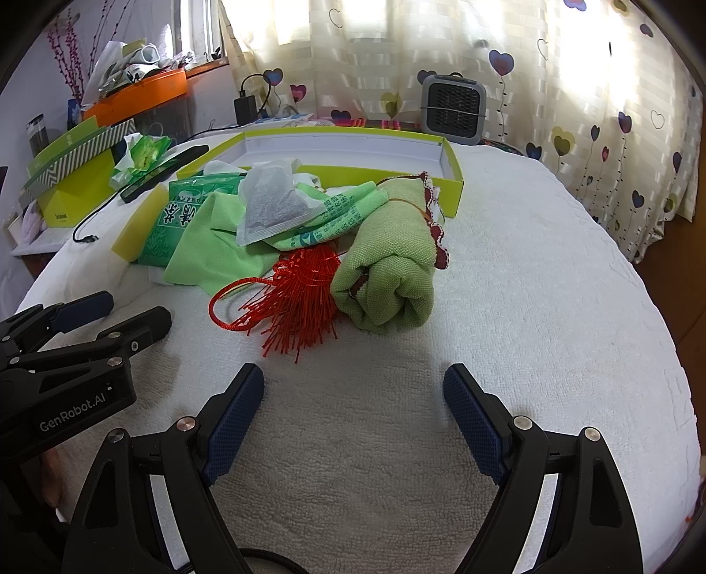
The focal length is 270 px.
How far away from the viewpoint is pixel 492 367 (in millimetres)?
117

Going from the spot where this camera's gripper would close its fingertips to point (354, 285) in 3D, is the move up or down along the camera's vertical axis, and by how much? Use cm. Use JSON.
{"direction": "up", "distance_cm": 4.1}

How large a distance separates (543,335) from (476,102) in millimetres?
435

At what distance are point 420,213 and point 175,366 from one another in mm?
151

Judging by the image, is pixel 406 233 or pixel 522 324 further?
pixel 522 324

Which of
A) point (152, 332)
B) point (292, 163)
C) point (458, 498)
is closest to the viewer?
point (458, 498)

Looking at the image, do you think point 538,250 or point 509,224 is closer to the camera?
point 538,250

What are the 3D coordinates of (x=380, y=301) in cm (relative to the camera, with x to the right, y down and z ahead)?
(1.2, 0.2, 11.0)

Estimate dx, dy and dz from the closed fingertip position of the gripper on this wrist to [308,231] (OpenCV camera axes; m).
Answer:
(-0.025, -0.072, 0.015)

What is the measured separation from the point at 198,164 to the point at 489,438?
1.123ft

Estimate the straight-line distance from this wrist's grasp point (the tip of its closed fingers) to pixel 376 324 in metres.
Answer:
0.03

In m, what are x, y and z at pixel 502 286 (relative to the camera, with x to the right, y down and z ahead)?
(0.098, -0.006, 0.156)

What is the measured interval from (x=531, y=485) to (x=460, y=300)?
0.12 metres

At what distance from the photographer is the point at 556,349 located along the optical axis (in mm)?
121

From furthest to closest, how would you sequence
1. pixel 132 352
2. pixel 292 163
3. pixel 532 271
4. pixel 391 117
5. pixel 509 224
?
pixel 391 117
pixel 509 224
pixel 532 271
pixel 292 163
pixel 132 352

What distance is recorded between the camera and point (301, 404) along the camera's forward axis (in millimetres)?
108

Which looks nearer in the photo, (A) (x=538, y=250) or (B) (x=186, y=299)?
(B) (x=186, y=299)

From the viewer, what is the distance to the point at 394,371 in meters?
0.12

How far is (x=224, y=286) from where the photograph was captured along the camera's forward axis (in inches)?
5.61

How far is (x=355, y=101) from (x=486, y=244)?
0.52 meters

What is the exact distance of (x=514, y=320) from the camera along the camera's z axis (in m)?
0.14

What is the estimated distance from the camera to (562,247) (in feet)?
0.62

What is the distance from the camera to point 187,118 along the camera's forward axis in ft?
1.73

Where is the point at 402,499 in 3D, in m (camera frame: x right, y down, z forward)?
(0.019, 0.076, 0.080)

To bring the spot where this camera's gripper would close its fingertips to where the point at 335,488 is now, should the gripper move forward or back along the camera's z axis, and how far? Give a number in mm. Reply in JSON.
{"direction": "back", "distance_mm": 46}

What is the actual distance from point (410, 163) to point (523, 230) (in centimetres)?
15.1

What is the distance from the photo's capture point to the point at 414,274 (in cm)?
10.1
